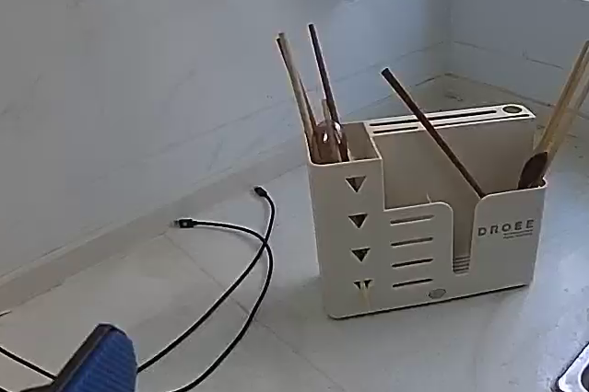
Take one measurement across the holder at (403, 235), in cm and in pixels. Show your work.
Real size ≈ 20.8 cm
Edges: (314, 225), (545, 194)
Size in pixels = √((545 - 314)² + (225 - 194)²) = 233 px
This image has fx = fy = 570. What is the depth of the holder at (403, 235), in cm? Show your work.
Depth = focal length × real size / size in pixels = 570 × 20.8 / 233 = 50.9 cm
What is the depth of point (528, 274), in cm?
54.7
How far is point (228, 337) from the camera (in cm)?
51.6
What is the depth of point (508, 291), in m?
0.55
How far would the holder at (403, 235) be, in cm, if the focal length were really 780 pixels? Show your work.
Depth = focal length × real size / size in pixels = 780 × 20.8 / 233 = 69.6 cm
